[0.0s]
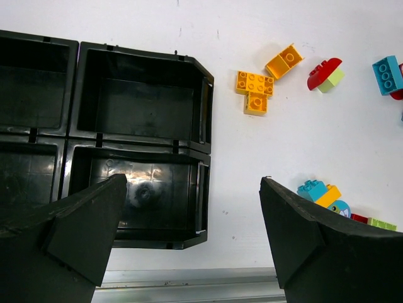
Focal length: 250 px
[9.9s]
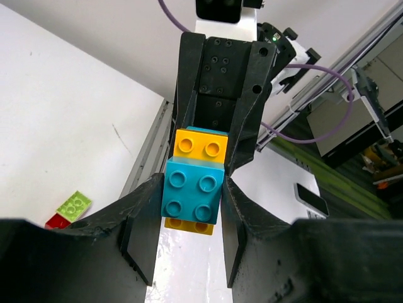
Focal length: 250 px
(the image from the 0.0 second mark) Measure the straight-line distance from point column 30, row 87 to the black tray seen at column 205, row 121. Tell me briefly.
roughly 25.7 cm

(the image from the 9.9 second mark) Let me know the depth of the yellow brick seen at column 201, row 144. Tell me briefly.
15.1 cm from the camera.

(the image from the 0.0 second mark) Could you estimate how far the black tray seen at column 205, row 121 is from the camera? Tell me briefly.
Roughly 35.8 cm.

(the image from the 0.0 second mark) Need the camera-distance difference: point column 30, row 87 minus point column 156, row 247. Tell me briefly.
Looks like 7.1 cm.

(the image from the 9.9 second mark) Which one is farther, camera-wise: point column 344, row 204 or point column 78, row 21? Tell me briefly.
Looks like point column 344, row 204.

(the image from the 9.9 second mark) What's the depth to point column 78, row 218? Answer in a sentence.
Point column 78, row 218 sits about 40.6 cm away.

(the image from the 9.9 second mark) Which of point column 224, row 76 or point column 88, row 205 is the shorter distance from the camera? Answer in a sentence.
Point column 224, row 76 is nearer.

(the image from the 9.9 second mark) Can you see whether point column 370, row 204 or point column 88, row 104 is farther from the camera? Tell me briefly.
point column 370, row 204

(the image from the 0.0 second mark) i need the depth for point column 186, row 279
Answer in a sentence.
I'd estimate 36.9 cm.

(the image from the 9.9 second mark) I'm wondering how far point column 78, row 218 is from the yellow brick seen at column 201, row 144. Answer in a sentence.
I'd say 34.5 cm.

